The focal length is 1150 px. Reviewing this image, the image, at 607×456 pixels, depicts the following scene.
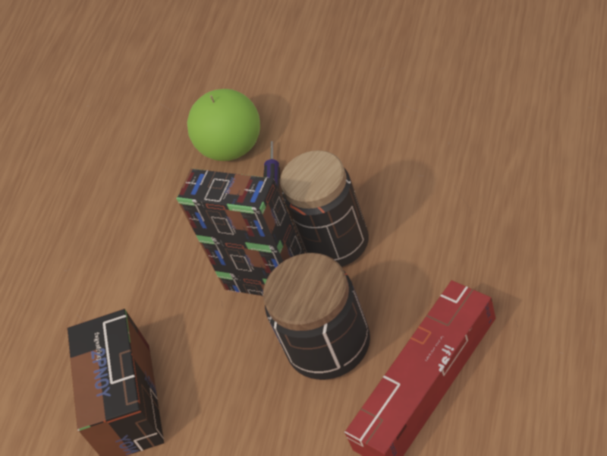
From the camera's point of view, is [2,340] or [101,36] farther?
[101,36]

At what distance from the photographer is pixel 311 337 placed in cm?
107.6

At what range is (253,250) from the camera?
1151 mm

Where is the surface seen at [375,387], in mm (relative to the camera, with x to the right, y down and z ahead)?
(68, 149, 1080)

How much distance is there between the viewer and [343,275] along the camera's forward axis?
1084 mm

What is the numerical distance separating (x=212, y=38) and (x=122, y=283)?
0.381 meters

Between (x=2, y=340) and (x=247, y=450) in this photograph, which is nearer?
(x=247, y=450)

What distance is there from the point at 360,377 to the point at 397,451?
0.333ft

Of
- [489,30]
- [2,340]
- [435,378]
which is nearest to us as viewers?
[435,378]

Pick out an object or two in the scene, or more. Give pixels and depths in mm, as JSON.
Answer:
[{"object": "box", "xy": [114, 385], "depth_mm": 1112}]

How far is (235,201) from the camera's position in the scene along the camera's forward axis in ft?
3.597

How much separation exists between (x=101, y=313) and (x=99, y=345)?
123mm

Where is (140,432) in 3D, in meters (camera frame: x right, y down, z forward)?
(-0.158, 0.198, 1.120)

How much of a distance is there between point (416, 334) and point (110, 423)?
303 millimetres

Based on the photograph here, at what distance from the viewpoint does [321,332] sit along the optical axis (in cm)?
107.4

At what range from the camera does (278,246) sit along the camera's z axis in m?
1.134

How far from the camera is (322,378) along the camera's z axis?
44.71 inches

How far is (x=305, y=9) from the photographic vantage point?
4.868 feet
